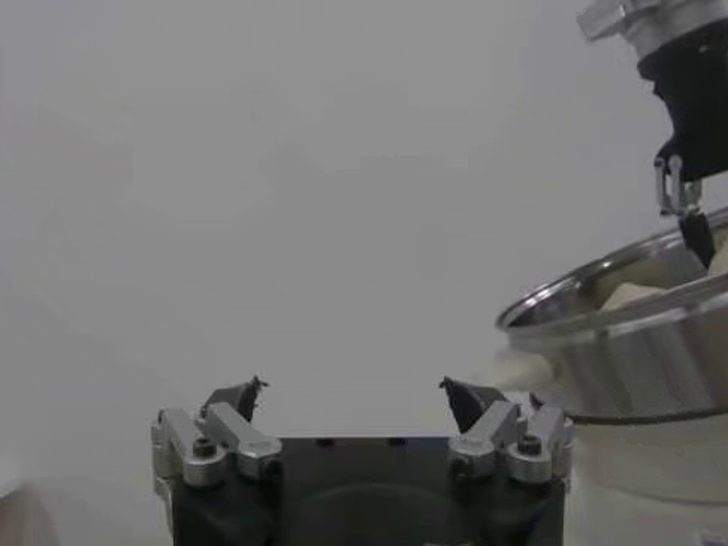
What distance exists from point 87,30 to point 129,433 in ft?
1.99

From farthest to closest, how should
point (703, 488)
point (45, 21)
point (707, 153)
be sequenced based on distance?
1. point (45, 21)
2. point (707, 153)
3. point (703, 488)

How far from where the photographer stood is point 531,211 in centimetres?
72.1

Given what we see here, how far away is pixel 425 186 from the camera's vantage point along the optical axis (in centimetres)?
71.7

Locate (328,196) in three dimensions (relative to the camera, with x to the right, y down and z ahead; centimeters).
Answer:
(-5.3, -11.0, 71.4)

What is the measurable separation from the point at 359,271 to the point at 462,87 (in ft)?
1.00

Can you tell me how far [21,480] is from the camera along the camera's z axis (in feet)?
2.33

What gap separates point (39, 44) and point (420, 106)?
1.911 ft

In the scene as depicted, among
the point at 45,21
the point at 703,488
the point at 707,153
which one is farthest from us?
the point at 45,21

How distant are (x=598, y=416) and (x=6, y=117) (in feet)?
2.81

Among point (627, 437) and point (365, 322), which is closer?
point (627, 437)

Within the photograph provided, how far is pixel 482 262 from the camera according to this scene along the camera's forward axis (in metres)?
0.72

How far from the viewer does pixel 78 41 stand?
70.6cm

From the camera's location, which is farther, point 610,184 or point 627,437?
point 610,184

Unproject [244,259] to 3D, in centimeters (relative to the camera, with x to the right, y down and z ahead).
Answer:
(-17.6, -2.0, 71.1)

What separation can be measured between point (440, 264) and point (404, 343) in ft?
0.41

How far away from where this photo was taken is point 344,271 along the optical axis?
71.4 cm

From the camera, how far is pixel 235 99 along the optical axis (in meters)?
0.71

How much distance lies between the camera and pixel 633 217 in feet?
2.38

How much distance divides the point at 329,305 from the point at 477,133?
326 millimetres

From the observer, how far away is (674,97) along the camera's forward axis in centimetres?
40.6

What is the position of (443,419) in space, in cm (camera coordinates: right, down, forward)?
(11.3, 21.2, 72.0)

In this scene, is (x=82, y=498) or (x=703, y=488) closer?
(x=703, y=488)
